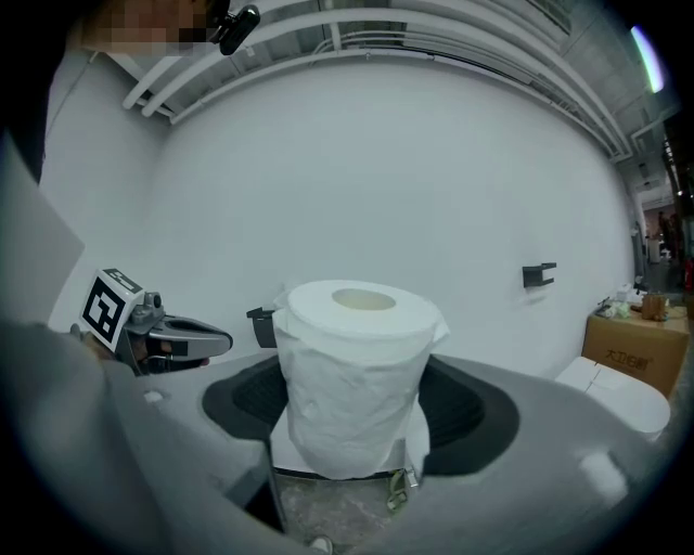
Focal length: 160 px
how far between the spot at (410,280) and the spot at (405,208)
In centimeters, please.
roughly 27 cm
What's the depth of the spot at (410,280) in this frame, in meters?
It's about 0.58 m away.
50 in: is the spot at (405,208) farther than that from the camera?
no
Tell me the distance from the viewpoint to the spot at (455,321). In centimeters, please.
Its depth is about 57 cm.
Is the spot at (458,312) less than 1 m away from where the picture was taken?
yes
